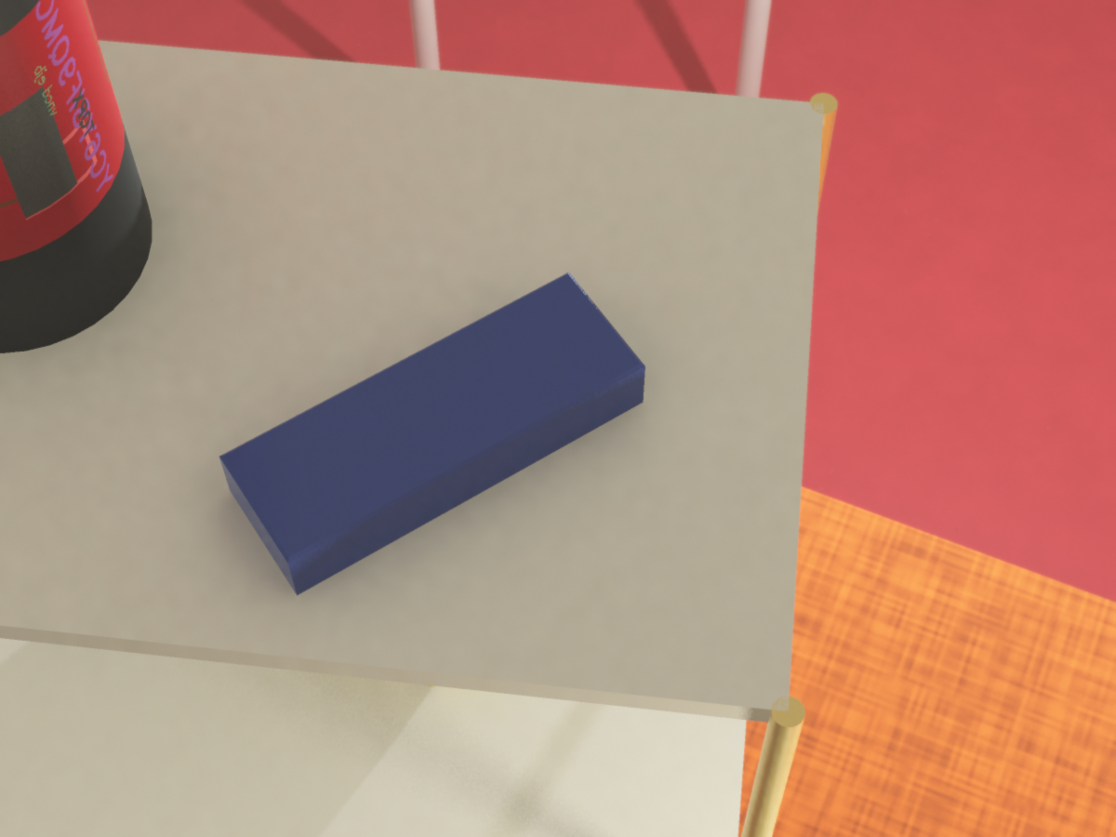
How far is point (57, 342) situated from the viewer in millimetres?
510

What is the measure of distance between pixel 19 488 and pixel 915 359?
172.8 centimetres

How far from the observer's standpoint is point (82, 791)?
0.639 meters

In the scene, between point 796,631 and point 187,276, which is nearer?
point 187,276

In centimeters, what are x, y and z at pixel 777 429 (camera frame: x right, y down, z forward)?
(5.9, 0.3, 49.4)

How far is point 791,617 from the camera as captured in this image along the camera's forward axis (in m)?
0.464

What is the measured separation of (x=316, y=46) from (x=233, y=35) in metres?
0.111

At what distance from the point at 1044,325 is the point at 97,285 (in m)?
1.783

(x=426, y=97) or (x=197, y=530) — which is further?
(x=426, y=97)

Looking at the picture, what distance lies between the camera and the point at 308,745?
0.648m

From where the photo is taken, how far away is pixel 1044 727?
106.2 centimetres

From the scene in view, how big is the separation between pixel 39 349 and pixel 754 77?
171.1cm

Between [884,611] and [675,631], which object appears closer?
[675,631]

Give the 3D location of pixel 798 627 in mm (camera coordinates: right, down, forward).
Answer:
(143, 124, 1096)

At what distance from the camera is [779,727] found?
45.0 cm

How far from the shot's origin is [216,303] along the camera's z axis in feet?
1.694

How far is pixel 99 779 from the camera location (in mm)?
641

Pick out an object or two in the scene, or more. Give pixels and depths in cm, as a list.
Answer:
- block (432,431): 47.1 cm
